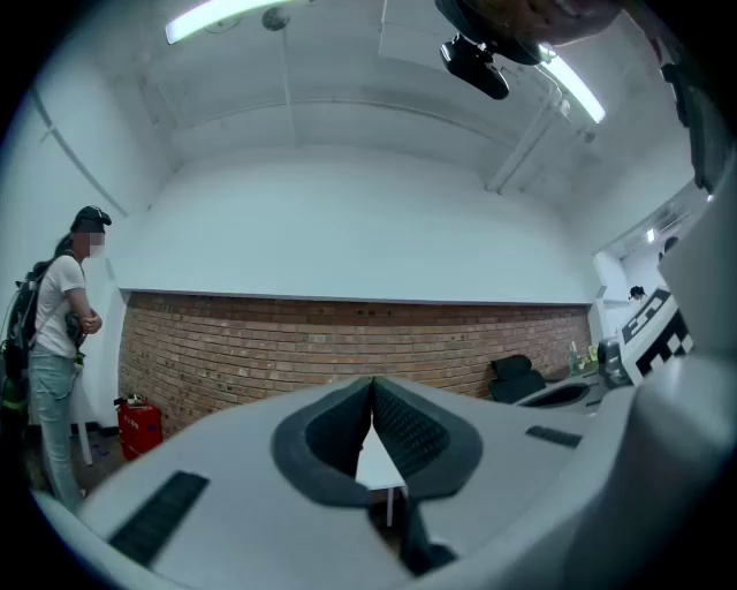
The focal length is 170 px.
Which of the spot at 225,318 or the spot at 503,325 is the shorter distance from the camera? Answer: The spot at 225,318
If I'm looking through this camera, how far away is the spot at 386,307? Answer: About 111.3 cm
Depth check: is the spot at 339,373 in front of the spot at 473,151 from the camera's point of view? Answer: Yes
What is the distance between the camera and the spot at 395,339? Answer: About 105.1 cm
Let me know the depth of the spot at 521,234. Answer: About 139.5 cm
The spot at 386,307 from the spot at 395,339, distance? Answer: About 21.3 cm
